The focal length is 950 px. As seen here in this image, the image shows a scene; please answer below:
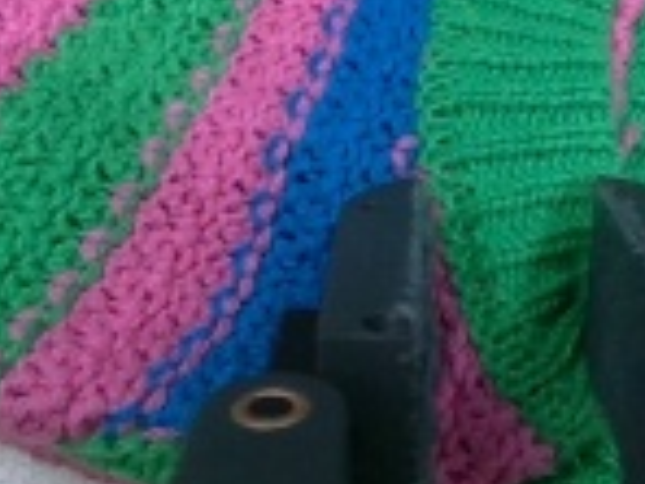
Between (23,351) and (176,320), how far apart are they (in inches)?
0.56

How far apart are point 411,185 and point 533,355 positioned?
0.02 m

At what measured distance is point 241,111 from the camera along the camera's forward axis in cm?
10.1

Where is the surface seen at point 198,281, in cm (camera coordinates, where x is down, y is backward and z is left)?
(0.4, -9.6, 1.2)

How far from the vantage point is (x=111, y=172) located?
0.322 feet

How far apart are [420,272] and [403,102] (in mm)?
29

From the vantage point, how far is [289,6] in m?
0.11

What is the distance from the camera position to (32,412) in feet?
0.30

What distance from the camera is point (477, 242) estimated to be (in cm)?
9.8

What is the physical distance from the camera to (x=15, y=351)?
0.305ft

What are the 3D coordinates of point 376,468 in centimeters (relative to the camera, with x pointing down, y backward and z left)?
(1.7, -7.2, -0.4)

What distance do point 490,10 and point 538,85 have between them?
1.2cm

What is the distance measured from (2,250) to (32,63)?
2.0cm

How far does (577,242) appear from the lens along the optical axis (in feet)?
0.32

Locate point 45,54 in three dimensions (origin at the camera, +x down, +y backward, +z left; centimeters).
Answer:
(-2.0, -10.1, 2.8)

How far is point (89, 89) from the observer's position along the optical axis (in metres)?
0.10

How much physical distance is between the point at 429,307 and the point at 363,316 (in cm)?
1.2

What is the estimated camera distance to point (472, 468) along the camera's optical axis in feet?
0.30
